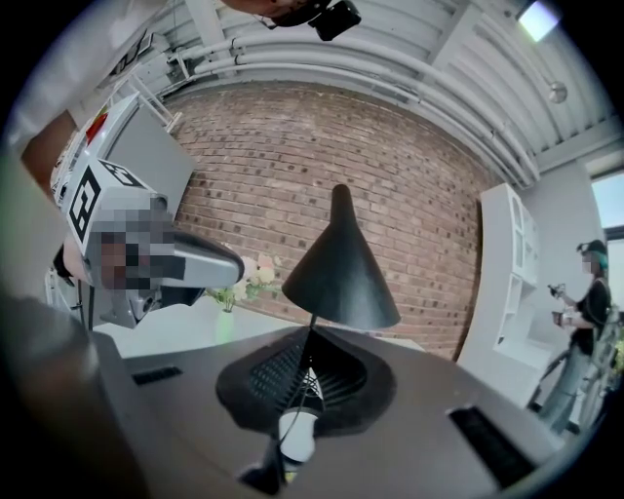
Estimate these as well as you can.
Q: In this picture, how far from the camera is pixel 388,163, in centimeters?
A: It's roughly 81.9 cm from the lens.
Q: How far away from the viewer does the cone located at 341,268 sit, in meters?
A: Roughly 0.163 m from the viewpoint.
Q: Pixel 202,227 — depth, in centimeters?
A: About 74.4 cm from the camera.
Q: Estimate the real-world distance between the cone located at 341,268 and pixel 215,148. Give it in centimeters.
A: My estimate is 117.1 cm.
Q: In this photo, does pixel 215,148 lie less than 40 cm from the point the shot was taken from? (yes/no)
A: no
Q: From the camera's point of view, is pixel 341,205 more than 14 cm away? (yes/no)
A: yes
